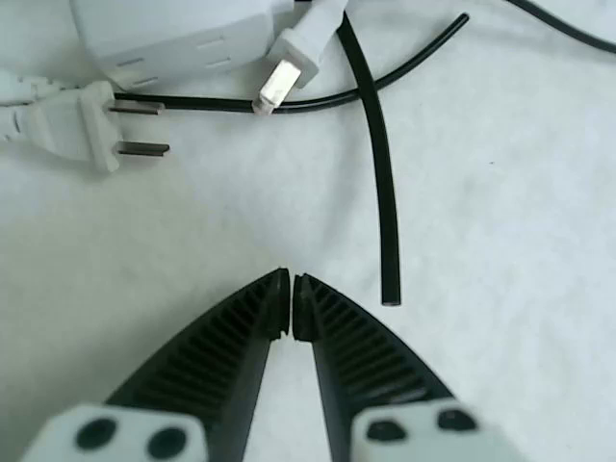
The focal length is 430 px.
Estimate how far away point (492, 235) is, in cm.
14.3
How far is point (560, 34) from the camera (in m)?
0.151
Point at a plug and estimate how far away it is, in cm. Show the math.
Position in the image: (73, 124)
Endpoints: (73, 90), (93, 162)
Size in pixels = sqrt((93 - 73)^2 + (162 - 90)^2) = 75 px
Physical size ≈ 2.0 cm
Distance = focal length * physical size / size in pixels = 430 * 2.0 / 75 = 11.5 cm
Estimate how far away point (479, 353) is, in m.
0.139
